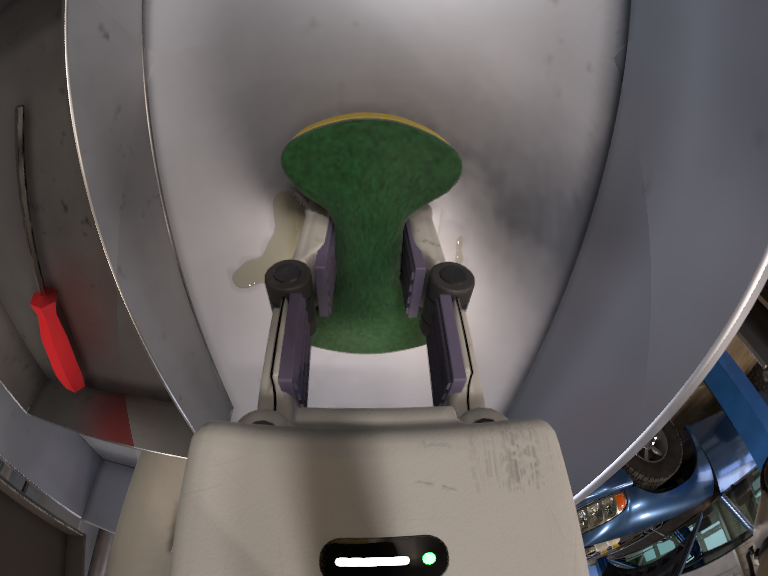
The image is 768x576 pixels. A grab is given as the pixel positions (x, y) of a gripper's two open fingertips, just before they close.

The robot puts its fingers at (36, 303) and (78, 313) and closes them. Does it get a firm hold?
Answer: Yes

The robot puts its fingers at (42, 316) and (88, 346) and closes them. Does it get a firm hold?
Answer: Yes

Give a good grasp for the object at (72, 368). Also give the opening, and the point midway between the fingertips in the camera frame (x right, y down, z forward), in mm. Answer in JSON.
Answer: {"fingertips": [[23, 258], [64, 260]], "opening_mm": 48, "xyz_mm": [-216, -18, 136]}

